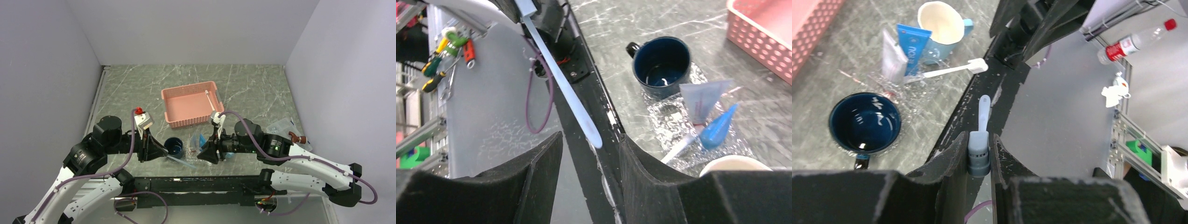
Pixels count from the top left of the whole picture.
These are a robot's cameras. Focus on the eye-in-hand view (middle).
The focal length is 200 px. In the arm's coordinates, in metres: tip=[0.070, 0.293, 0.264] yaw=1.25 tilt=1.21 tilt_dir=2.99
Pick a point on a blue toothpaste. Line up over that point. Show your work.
Blue toothpaste: pixel (718, 128)
Going straight down, the gripper lands at: (652, 159)
Offset right in the image: about 0.095 m
Offset up in the image: about 0.018 m
Image right, in the arm's axes = (cos(yaw), sin(yaw)) = (cos(1.25), sin(1.25)) = (0.315, 0.949)
Image up, in the arm's axes = (-sin(yaw), cos(yaw)) = (-0.949, 0.315)
Move = offset right * image right + offset up * image up = 0.095 * (0.315, 0.949) + 0.018 * (-0.949, 0.315) = (0.013, 0.096) m
New position = tip + move = (0.070, 0.293) + (0.013, 0.096) = (0.083, 0.389) m
Distance to move = sqrt(0.013^2 + 0.096^2) = 0.097 m
Lined up already (within 0.02 m)? 0.097 >= 0.02, so no
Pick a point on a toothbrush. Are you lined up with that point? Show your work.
Toothbrush: pixel (559, 79)
Going straight down, the gripper lands at: (652, 159)
Offset right in the image: about -0.045 m
Offset up in the image: about 0.065 m
Image right, in the arm's axes = (cos(yaw), sin(yaw)) = (cos(1.25), sin(1.25)) = (0.315, 0.949)
Image up, in the arm's axes = (-sin(yaw), cos(yaw)) = (-0.949, 0.315)
Move = offset right * image right + offset up * image up = -0.045 * (0.315, 0.949) + 0.065 * (-0.949, 0.315) = (-0.076, -0.022) m
New position = tip + move = (0.070, 0.293) + (-0.076, -0.022) = (-0.006, 0.271) m
Distance to move = sqrt((-0.076)^2 + (-0.022)^2) = 0.079 m
Lined up (within 0.02 m)? 0.079 >= 0.02, so no
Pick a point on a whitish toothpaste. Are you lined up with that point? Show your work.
Whitish toothpaste: pixel (701, 98)
Going straight down, the gripper lands at: (652, 159)
Offset right in the image: about 0.086 m
Offset up in the image: about 0.058 m
Image right, in the arm's axes = (cos(yaw), sin(yaw)) = (cos(1.25), sin(1.25)) = (0.315, 0.949)
Image up, in the arm's axes = (-sin(yaw), cos(yaw)) = (-0.949, 0.315)
Move = offset right * image right + offset up * image up = 0.086 * (0.315, 0.949) + 0.058 * (-0.949, 0.315) = (-0.028, 0.100) m
New position = tip + move = (0.070, 0.293) + (-0.028, 0.100) = (0.042, 0.393) m
Distance to move = sqrt((-0.028)^2 + 0.100^2) = 0.104 m
Lined up (within 0.02 m)? 0.104 >= 0.02, so no
